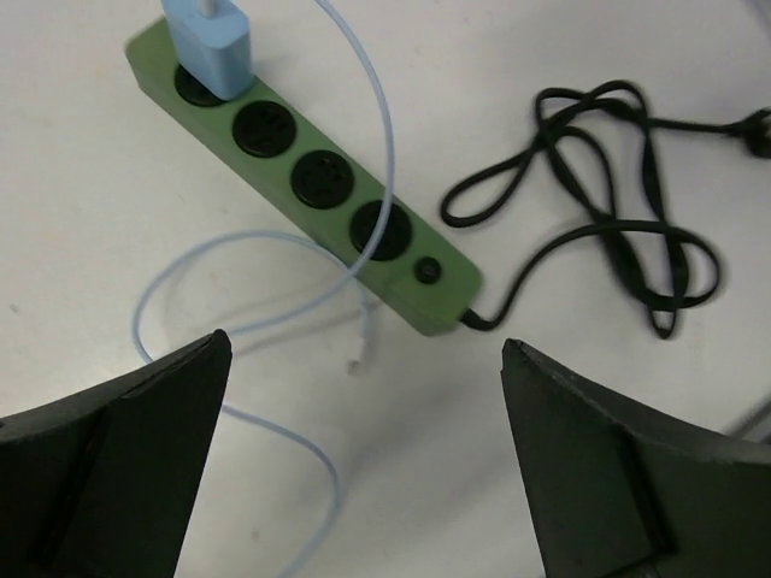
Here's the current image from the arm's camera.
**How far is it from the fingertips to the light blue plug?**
185 mm.

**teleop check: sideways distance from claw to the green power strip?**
65 mm left.

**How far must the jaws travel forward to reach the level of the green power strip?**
156 mm.

